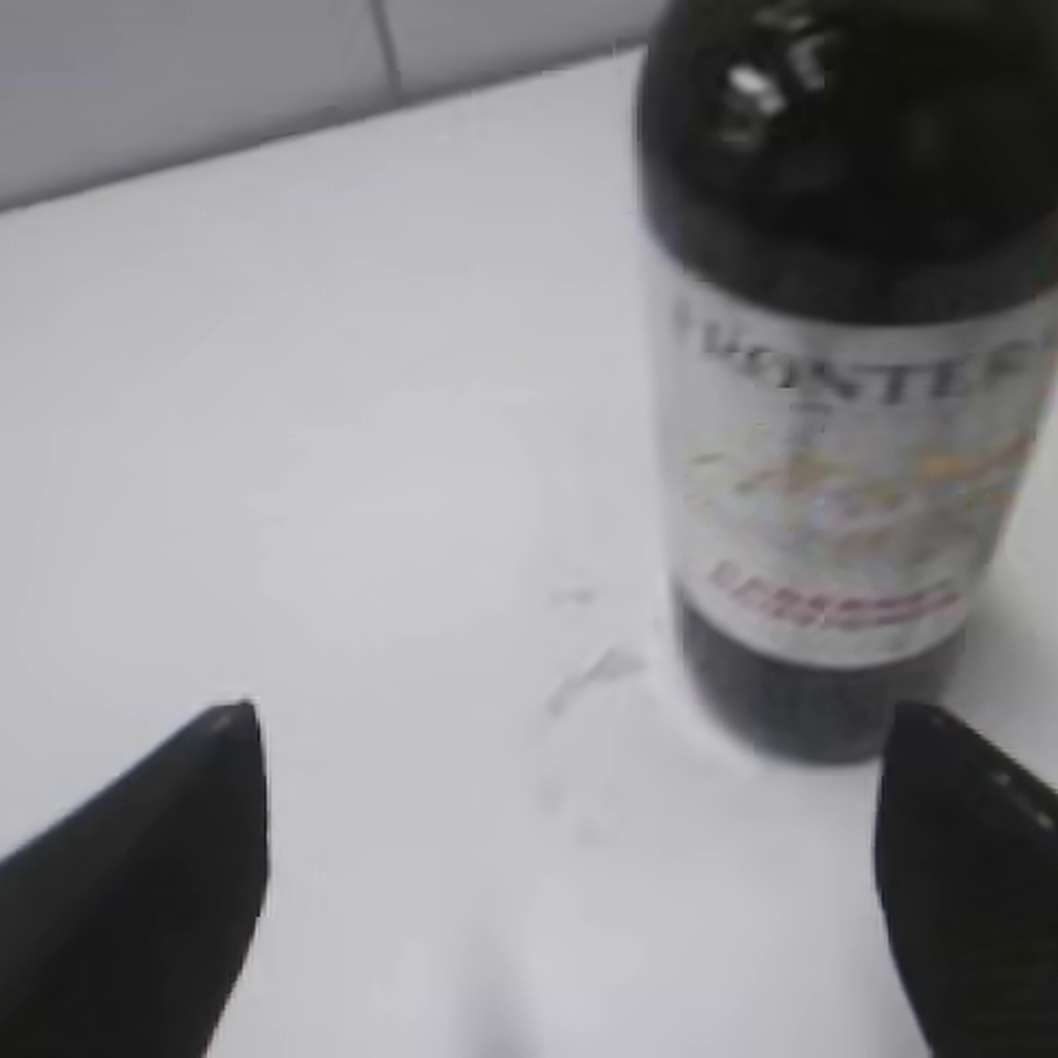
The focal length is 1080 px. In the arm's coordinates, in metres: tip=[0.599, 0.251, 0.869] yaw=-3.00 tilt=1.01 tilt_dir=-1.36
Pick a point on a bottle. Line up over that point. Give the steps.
Bottle: pixel (878, 175)
Where the gripper would land: (618, 1018)
Offset right in the image ≈ 0.037 m
Offset up in the image ≈ 0.055 m
Image right, in the arm's axes = (cos(yaw), sin(yaw)) = (cos(-3.00), sin(-3.00)) = (-0.990, -0.141)
Image up, in the arm's axes = (-sin(yaw), cos(yaw)) = (0.141, -0.990)
Move = offset right * image right + offset up * image up = 0.037 * (-0.990, -0.141) + 0.055 * (0.141, -0.990) = (-0.029, -0.060) m
Goal = tip + move = (0.599, 0.251) + (-0.029, -0.060) = (0.570, 0.191) m
Length of the move = sqrt((-0.029)^2 + (-0.060)^2) = 0.067 m
Lined up to begin with (within 0.02 m)? 0.067 >= 0.02, so no
